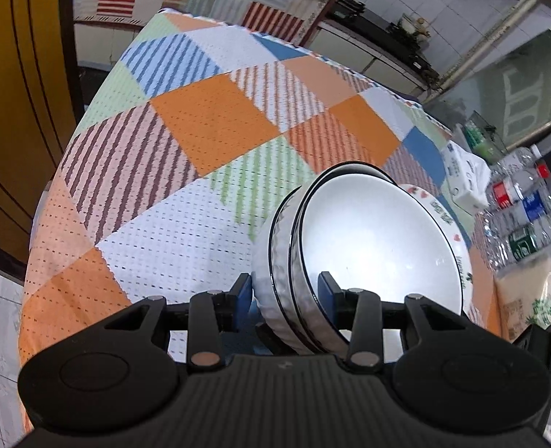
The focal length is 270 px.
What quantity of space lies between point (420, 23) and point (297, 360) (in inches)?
66.95

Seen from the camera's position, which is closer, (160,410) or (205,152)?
(160,410)

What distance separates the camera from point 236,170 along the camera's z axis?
0.912 ft

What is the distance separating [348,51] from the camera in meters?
1.083

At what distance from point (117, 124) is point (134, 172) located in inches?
2.61

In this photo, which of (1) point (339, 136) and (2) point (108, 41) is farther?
(2) point (108, 41)

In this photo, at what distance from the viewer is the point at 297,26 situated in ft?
3.192

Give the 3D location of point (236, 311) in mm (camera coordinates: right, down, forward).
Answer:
(-16, 36, 106)

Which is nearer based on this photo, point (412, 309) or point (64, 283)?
point (412, 309)

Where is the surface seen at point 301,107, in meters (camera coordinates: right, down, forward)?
(0.037, -0.168, 0.368)

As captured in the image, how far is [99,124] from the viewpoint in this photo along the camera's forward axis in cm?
22.9

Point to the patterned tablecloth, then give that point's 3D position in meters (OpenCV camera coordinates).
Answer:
(206, 114), at (-0.081, -0.126, 0.292)

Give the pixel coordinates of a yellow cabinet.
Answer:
(20, 100)

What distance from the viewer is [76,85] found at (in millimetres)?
361

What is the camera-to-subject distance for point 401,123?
1.614 feet

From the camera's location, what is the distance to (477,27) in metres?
0.859

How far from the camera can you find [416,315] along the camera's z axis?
0.076 meters

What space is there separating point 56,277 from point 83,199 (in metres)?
0.074

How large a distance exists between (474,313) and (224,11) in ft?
4.320

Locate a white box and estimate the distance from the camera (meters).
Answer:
[462,181], 0.435 meters
